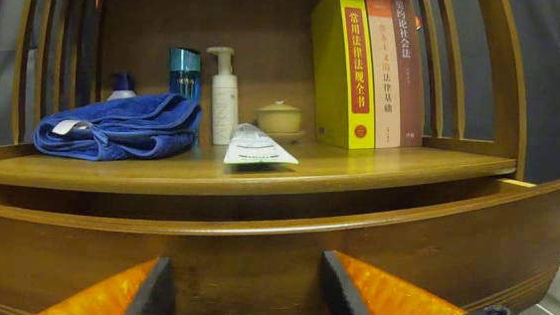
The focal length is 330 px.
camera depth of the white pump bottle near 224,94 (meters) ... 0.52
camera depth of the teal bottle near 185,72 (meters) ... 0.49
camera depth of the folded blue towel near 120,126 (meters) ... 0.31
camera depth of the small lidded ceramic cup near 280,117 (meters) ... 0.50
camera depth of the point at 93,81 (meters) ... 0.50
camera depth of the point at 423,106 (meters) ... 0.44
